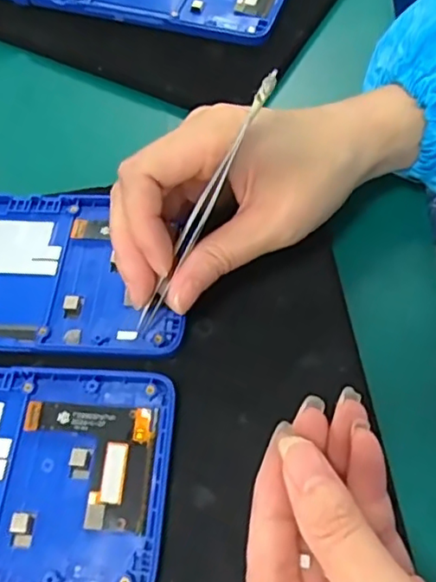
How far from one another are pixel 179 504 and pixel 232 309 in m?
0.082

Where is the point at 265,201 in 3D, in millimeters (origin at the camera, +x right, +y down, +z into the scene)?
(19, -36, 235)

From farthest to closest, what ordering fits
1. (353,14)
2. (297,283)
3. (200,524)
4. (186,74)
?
(353,14)
(186,74)
(297,283)
(200,524)

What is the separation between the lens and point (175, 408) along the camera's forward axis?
24.4cm

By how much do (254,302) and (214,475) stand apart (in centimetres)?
7.5

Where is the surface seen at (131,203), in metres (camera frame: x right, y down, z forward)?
(-0.033, -0.033, 0.222)

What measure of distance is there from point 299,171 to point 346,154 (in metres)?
0.024

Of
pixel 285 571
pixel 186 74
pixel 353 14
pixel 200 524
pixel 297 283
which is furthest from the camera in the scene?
pixel 353 14

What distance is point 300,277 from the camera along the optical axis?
27.2 centimetres

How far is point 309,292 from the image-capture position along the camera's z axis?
26.8cm

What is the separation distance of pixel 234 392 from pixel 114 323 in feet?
0.197

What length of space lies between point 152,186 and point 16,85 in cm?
21.4

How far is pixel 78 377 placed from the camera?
0.812 ft

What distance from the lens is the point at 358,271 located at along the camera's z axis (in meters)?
0.278

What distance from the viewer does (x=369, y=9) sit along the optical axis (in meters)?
0.372

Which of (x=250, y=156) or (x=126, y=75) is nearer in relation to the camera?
(x=250, y=156)

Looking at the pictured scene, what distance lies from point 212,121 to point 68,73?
179 mm

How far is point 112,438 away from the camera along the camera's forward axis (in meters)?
0.235

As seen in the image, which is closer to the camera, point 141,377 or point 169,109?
point 141,377

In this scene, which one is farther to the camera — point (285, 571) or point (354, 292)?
point (354, 292)

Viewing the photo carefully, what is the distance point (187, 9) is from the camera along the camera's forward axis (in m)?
0.352

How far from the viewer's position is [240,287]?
0.271 m

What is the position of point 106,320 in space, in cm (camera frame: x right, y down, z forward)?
(-4.9, 1.3, 26.1)
